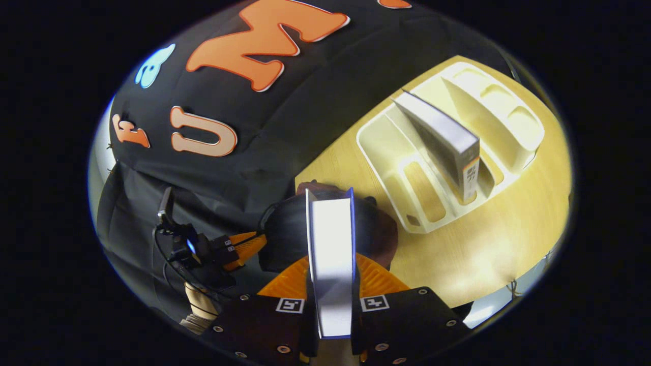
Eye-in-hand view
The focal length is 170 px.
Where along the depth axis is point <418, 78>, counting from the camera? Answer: 0.416 m
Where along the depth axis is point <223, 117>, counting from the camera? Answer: 0.410 m
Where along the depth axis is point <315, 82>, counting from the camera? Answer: 0.388 m
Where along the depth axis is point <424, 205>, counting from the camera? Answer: 0.355 m
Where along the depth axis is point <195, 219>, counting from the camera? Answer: 0.715 m
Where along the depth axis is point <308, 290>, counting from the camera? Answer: 0.084 m
